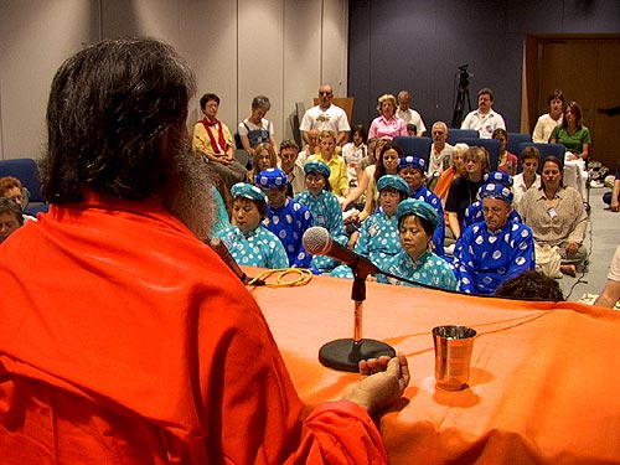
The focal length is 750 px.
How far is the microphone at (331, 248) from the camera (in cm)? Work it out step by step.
Edges: (308, 228), (373, 274)
Actual size across the line of sight ≈ 14.6 cm
Size in pixels = √((373 - 308)² + (274 - 228)²) = 80 px
Distance = focal length × actual size / size in pixels = 750 × 14.6 / 80 = 136.9 cm
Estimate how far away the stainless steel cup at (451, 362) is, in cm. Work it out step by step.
Edges: (454, 325), (454, 390)
Actual size across the line of sight ≈ 12.1 cm
Size in pixels = 390 - 325 = 65 px
Distance = focal length × actual size / size in pixels = 750 × 12.1 / 65 = 139.6 cm
